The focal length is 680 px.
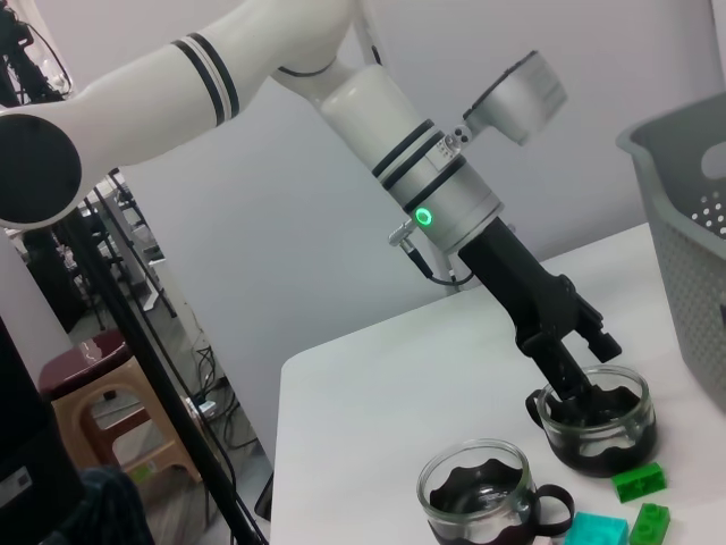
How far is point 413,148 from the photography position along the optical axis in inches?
17.87

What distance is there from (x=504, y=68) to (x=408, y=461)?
0.43 metres

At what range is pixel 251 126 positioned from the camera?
74.4cm

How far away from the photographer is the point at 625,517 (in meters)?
0.43

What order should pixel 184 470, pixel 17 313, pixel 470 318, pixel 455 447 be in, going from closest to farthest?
1. pixel 455 447
2. pixel 470 318
3. pixel 184 470
4. pixel 17 313

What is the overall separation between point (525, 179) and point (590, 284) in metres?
0.15

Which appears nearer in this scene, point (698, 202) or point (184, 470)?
point (698, 202)

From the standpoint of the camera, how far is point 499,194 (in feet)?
2.61

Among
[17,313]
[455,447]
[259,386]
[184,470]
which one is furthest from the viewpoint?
[17,313]

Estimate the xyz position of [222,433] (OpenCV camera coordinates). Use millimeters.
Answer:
(-463, 495, 2176)

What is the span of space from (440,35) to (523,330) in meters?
0.38

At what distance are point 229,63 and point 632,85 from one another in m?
0.52

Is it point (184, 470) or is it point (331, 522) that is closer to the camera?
point (331, 522)

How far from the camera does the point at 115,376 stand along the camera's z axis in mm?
1830

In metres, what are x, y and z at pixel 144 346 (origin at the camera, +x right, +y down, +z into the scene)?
(-0.408, 0.128, 1.252)

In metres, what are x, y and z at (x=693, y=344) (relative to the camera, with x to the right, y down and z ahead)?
(0.228, 0.048, 0.488)

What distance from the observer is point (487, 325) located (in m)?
0.71

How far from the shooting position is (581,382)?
0.48m

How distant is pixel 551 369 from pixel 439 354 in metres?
0.22

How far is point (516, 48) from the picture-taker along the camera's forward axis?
0.74 metres

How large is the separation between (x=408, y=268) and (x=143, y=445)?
173.8 centimetres

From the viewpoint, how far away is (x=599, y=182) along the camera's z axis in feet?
2.64
